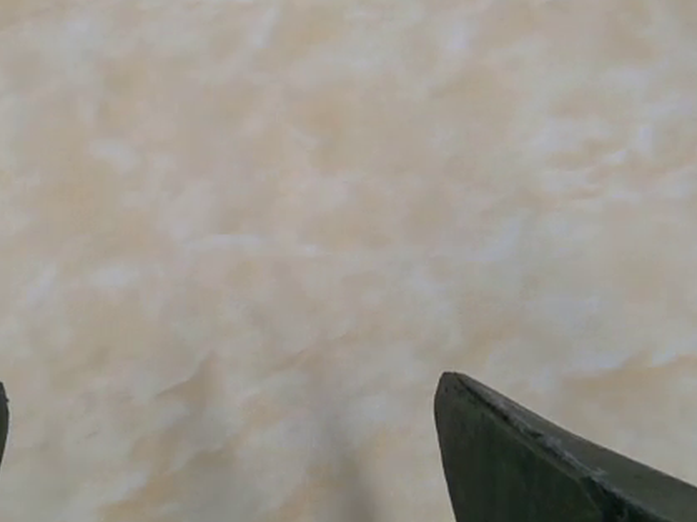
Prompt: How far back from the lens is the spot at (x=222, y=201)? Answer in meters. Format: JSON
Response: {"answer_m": 0.287}

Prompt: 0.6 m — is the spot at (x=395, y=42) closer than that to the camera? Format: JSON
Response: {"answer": true}

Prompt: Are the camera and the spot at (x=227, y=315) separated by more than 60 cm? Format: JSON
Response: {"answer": false}

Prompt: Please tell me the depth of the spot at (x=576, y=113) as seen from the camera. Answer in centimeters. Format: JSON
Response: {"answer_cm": 30.0}

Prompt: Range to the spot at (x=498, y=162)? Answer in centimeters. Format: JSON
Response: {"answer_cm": 29.2}

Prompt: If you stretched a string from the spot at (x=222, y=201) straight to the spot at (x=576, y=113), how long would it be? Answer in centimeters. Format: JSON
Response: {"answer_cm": 14.4}

